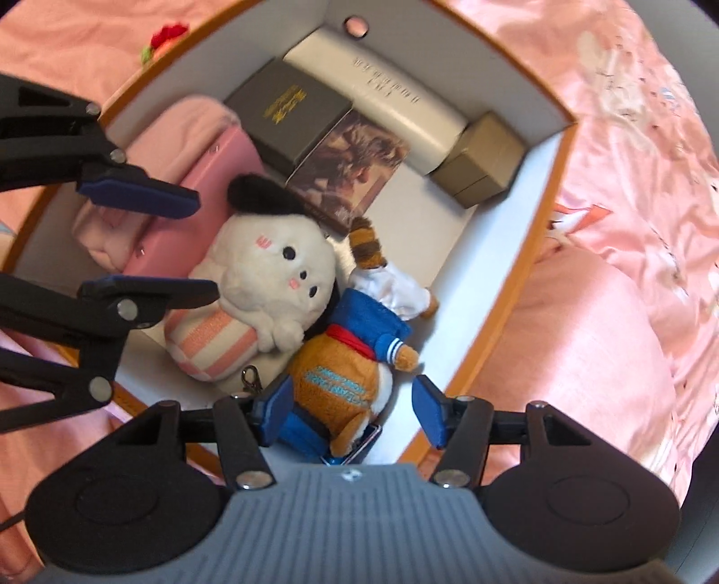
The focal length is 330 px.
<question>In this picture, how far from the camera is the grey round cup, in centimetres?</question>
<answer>not in this picture</answer>
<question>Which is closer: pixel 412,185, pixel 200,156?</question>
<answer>pixel 200,156</answer>
